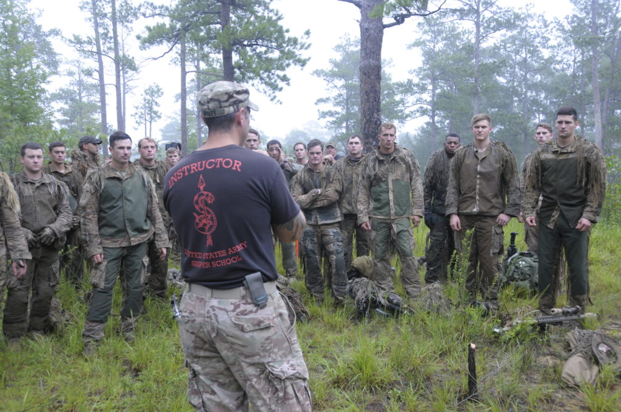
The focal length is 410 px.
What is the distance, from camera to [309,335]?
4.51 metres

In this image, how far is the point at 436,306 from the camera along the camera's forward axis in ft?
14.7

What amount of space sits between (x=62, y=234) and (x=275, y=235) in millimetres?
3616

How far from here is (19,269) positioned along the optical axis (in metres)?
3.90

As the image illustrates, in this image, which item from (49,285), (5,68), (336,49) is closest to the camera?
(49,285)

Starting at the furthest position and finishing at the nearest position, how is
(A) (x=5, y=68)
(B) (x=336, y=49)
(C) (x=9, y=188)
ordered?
(B) (x=336, y=49) > (A) (x=5, y=68) > (C) (x=9, y=188)

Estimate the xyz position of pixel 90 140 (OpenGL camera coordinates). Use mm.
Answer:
(-3741, 1106, -6977)

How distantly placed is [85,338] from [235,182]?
338 cm

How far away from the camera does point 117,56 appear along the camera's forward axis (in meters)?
21.2

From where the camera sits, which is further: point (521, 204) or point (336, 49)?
point (336, 49)

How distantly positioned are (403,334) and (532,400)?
49.7 inches

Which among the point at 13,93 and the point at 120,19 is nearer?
the point at 13,93

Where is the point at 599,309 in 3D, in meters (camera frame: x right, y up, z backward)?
(3.44, -1.23, -4.89)

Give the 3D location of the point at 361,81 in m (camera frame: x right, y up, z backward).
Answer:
(1.07, 2.64, -8.72)

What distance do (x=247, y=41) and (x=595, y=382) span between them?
12.1m

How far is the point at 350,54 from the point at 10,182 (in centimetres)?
3719

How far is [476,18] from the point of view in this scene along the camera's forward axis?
25.9 m

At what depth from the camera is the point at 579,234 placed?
4.32m

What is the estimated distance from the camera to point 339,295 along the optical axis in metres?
5.31

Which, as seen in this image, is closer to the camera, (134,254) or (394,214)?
(134,254)

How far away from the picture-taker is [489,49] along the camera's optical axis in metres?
34.9

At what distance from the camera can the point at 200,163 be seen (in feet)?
6.21

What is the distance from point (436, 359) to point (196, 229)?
110 inches
